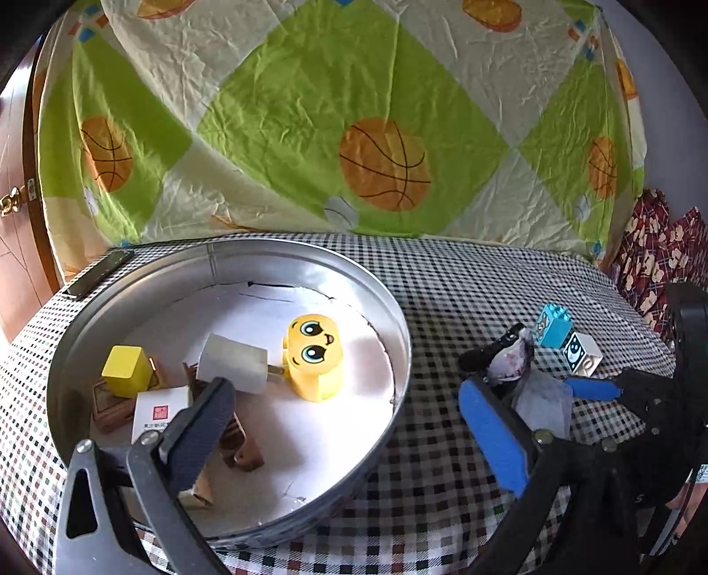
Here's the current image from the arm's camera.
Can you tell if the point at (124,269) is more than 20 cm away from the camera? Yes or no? yes
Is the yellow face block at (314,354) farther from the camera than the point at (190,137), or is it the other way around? the point at (190,137)
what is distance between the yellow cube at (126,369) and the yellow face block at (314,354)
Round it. ~13 cm
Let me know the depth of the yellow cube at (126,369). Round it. ~13 cm
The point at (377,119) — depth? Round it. ~34 cm
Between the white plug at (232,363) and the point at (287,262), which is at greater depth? the point at (287,262)
